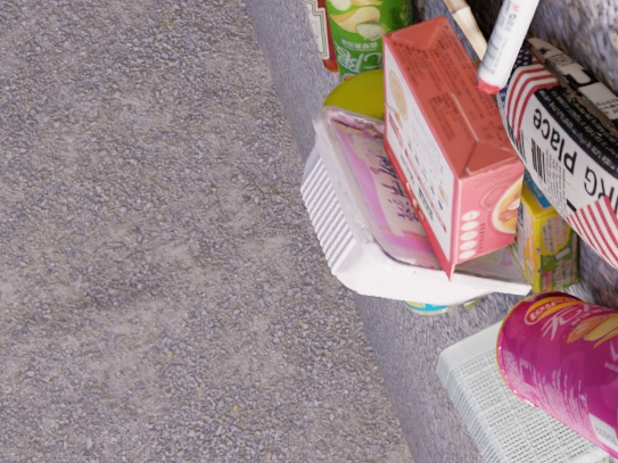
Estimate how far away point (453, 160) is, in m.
0.62
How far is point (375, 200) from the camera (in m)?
0.70
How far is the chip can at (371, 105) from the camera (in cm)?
85.5
